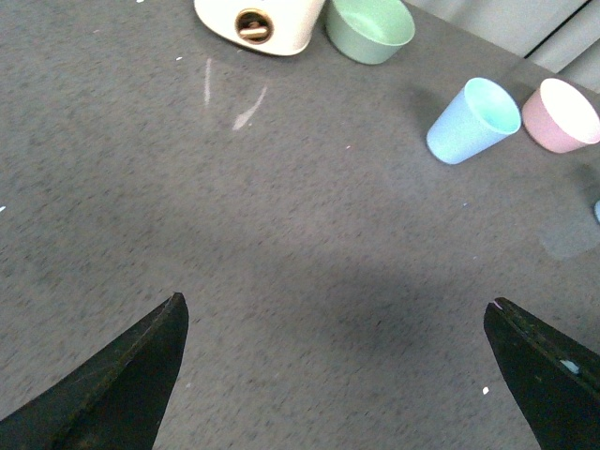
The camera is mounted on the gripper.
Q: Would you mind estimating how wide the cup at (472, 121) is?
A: That'd be about 6.3cm.
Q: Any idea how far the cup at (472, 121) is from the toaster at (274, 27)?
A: That's roughly 22.5cm.
